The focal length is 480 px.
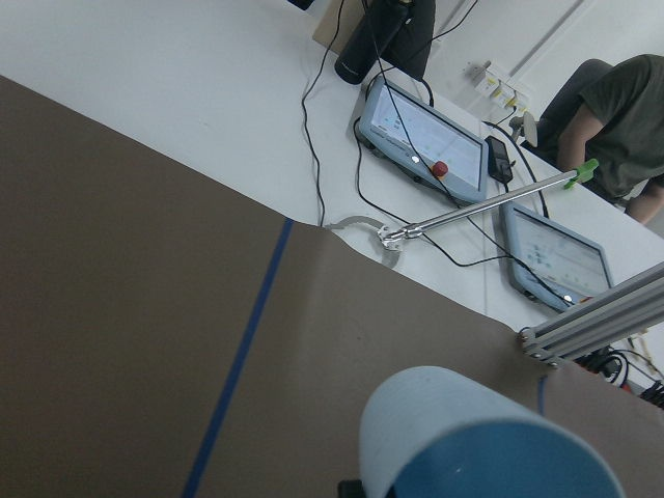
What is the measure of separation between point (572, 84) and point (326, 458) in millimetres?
1604

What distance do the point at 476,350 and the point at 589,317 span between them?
0.18 metres

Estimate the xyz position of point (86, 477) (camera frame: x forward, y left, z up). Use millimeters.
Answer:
(361, 185, -170)

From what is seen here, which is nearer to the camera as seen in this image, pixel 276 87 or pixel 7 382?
pixel 7 382

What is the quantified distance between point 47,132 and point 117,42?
0.36 meters

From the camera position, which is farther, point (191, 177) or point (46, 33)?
point (46, 33)

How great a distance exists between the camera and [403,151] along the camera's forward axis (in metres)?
0.90

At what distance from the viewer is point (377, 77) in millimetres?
1001

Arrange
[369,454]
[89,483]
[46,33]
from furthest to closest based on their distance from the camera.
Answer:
1. [46,33]
2. [89,483]
3. [369,454]

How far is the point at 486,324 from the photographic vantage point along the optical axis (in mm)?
586

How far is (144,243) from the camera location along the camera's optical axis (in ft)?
1.61

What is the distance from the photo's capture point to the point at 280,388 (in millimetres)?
453

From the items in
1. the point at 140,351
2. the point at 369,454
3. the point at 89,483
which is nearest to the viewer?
the point at 369,454

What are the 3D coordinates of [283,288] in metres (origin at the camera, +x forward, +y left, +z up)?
(0.516, 0.052, -0.040)

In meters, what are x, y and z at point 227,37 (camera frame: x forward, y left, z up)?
(0.920, 0.200, 0.409)

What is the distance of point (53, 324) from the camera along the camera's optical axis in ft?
1.36

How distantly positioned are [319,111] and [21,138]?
0.50 meters

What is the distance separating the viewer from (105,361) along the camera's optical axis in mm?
412

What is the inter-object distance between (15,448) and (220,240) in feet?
0.85

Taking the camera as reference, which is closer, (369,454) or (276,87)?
(369,454)

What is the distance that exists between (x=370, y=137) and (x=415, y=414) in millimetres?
739

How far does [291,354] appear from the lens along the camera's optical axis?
476 mm

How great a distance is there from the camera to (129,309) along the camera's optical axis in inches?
17.55
